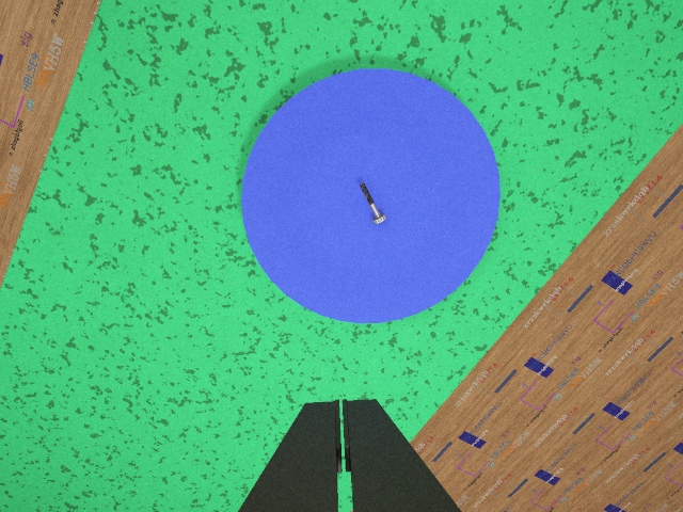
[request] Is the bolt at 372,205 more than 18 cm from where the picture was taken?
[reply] Yep.
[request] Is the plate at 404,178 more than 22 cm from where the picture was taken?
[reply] Yep.
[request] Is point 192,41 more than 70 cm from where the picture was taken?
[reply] Nope.
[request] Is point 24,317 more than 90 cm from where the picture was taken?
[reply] Nope.
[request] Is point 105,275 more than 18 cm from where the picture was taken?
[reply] Yep.
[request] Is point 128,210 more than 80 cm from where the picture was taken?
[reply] Nope.
